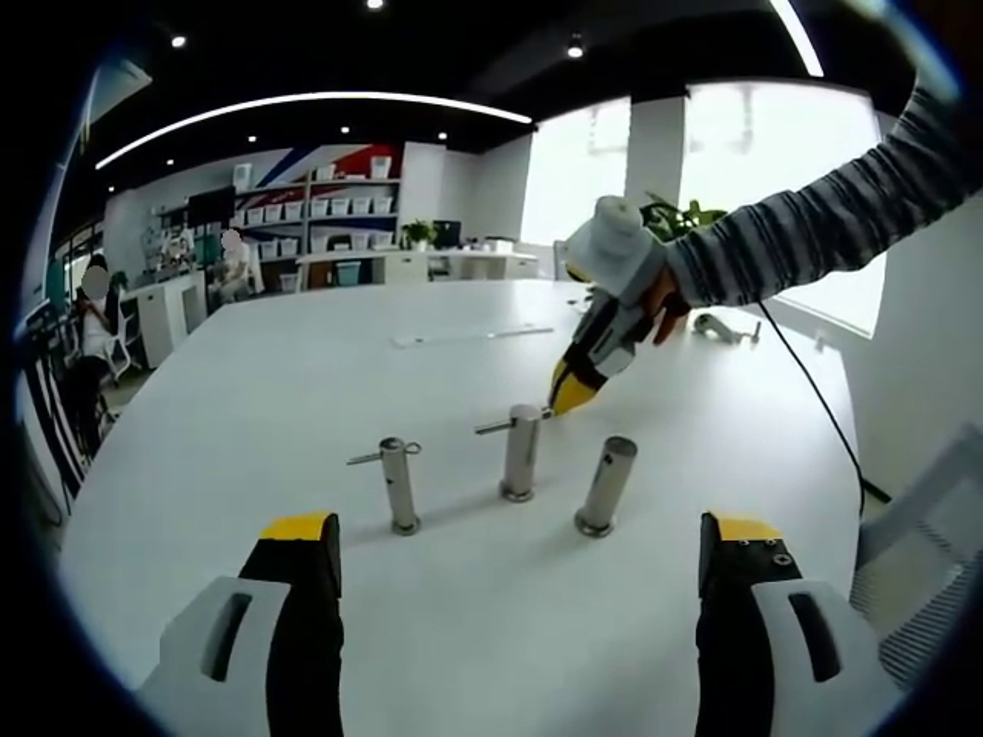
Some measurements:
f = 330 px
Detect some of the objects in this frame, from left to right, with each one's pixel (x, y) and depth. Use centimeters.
1. white storage bin: [287, 246], 375.0 cm
2. white storage bin: [294, 211], 364.2 cm
3. white storage bin: [380, 166], 421.3 cm
4. white storage bin: [381, 204], 429.1 cm
5. white storage bin: [381, 241], 433.4 cm
6. white cabinet: [403, 267], 276.8 cm
7. green potted plant: [420, 234], 313.5 cm
8. green potted plant: [665, 221], 74.7 cm

